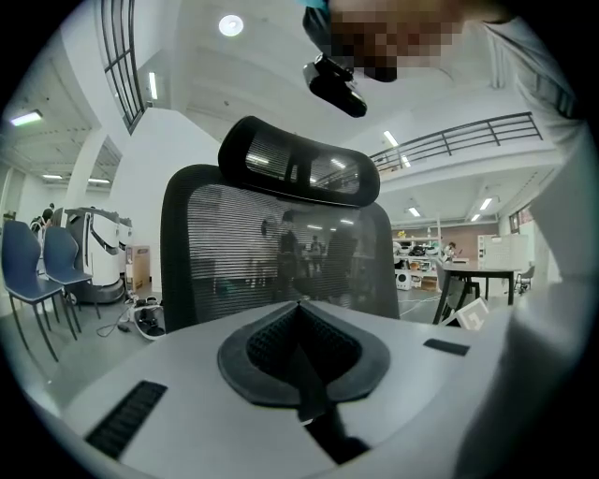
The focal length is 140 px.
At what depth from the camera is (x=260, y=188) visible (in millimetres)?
252

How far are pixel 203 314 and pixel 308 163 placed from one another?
0.34 meters

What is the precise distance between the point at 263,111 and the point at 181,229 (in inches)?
252.43

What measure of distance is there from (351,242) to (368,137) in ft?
20.23

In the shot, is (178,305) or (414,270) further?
(414,270)

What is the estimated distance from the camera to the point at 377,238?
1.123 ft

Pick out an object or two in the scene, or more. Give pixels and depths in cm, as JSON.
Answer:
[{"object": "headrest", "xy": [299, 164], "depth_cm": 27.6}]

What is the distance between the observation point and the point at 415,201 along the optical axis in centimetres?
360.7

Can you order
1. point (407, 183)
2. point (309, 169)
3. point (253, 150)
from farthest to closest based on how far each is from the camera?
point (407, 183), point (309, 169), point (253, 150)

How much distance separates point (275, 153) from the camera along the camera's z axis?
252 mm

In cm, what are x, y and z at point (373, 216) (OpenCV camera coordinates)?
(20.5, -4.8, 35.5)

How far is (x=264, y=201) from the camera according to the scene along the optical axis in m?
0.26

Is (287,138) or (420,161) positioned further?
(420,161)

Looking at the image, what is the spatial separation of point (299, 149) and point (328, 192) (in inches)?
4.49

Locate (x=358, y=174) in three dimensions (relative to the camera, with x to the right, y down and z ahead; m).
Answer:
(0.146, -0.144, 0.310)

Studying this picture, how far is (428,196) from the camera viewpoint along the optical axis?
10.112 ft

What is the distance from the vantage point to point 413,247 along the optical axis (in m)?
2.81

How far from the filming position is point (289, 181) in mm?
270
